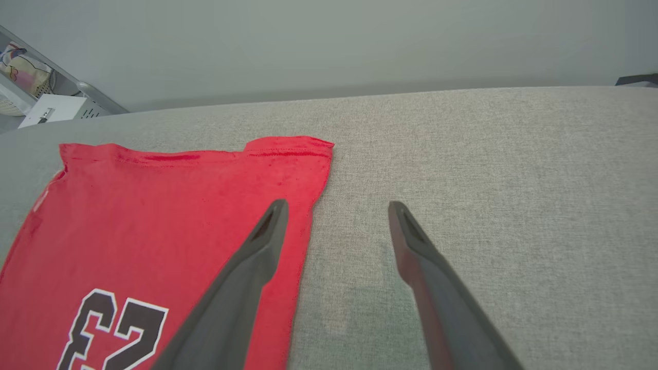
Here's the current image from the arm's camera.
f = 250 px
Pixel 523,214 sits 7 inches from the camera.
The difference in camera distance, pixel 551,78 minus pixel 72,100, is -13 inches.
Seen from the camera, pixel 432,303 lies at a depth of 3 inches.
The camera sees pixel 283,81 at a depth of 19 inches.
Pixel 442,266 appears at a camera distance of 3 inches.
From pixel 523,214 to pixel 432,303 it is 6 inches.
